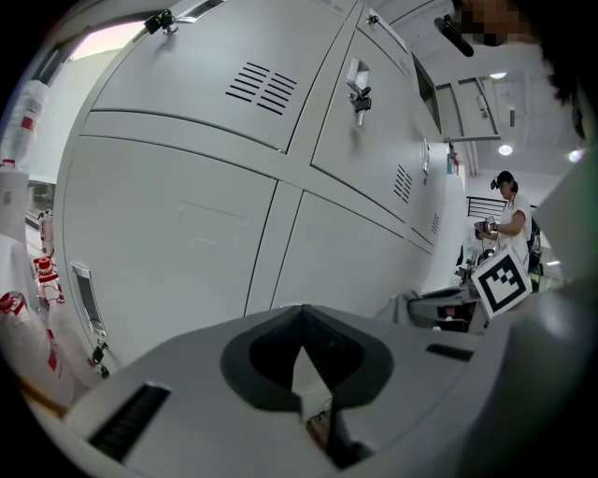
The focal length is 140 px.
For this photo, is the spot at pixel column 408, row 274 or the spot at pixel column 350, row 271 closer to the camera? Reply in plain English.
Going with the spot at pixel column 350, row 271.
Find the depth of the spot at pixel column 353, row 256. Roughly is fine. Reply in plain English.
About 21 cm.
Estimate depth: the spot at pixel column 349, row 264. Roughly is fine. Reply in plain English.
That's 21 cm.
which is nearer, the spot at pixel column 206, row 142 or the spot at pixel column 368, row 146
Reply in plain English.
The spot at pixel column 206, row 142, by the look of it.
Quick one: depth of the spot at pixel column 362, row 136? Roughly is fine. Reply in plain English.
I'd estimate 18 cm.
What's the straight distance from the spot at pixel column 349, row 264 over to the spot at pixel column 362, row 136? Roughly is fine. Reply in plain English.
Around 20 cm, point to point.
